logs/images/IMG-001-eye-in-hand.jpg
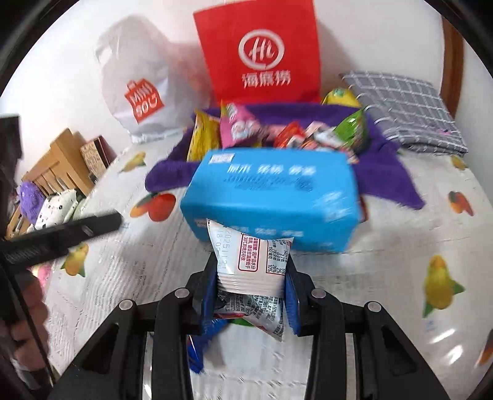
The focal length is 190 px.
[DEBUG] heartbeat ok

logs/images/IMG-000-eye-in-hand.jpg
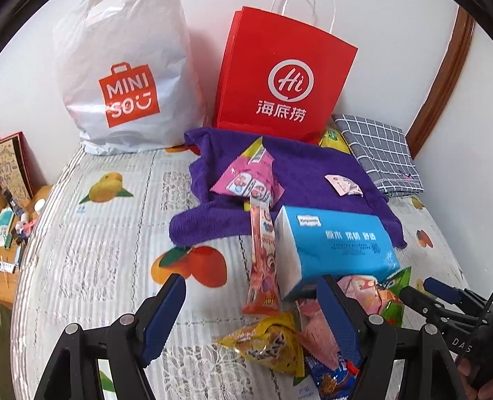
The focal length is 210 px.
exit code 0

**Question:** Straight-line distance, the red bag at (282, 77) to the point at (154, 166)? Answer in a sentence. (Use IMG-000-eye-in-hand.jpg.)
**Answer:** In the real scene, the red bag at (282, 77) and the point at (154, 166) are separated by 26.3 cm, point to point.

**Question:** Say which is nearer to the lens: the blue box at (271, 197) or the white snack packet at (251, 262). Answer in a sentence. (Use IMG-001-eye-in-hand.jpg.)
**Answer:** Of the two, the blue box at (271, 197) and the white snack packet at (251, 262), the one nearest the camera is the white snack packet.

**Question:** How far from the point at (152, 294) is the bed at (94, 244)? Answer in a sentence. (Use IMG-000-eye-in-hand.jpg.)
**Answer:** A straight line from the bed at (94, 244) to the point at (152, 294) would be 9.9 cm long.

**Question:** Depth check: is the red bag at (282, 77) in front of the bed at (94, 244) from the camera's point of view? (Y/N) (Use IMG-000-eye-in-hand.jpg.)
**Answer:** N

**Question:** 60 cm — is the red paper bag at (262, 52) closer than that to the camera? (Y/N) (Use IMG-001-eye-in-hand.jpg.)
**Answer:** Y

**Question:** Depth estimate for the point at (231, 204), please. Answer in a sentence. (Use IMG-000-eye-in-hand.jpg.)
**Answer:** In camera coordinates, the point at (231, 204) has a depth of 24.2 cm.

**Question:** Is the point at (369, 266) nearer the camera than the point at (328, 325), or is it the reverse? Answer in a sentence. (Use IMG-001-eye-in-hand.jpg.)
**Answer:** Of the point at (369, 266) and the point at (328, 325), the shallower in depth is the point at (328, 325).

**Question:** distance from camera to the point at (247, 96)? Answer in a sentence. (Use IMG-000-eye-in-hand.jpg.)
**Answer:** From the lens, the point at (247, 96) is about 34.1 cm away.

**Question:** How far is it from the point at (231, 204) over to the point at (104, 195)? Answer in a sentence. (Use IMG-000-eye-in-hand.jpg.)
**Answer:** The distance from the point at (231, 204) to the point at (104, 195) is 18.6 cm.

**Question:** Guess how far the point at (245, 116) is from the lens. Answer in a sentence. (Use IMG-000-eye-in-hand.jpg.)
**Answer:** The range from the camera to the point at (245, 116) is 37.0 cm.

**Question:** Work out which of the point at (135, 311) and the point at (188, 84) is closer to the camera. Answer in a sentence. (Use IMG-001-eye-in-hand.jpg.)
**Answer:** Of the point at (135, 311) and the point at (188, 84), nearest the camera position is the point at (135, 311).

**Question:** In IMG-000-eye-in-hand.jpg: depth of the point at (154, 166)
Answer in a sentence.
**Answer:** The point at (154, 166) lies at roughly 31.5 cm from the camera.

